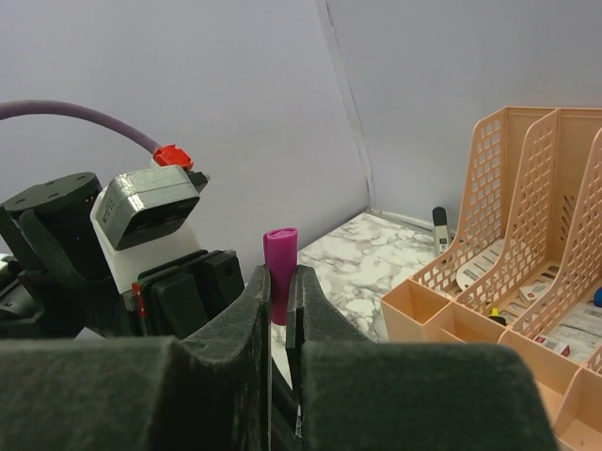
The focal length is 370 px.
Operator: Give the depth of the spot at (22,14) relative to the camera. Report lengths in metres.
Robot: 0.540 meters.
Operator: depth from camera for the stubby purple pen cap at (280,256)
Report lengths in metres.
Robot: 0.136 meters.
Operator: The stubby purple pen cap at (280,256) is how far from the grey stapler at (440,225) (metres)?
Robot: 0.677 meters.
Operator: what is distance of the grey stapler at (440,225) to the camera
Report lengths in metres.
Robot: 0.749 meters.
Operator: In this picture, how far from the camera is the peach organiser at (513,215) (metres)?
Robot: 0.532 meters.
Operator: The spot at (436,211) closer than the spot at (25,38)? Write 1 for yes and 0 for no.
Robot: 0
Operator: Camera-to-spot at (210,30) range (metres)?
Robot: 0.689 meters.
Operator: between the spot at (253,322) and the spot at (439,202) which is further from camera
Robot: The spot at (439,202).
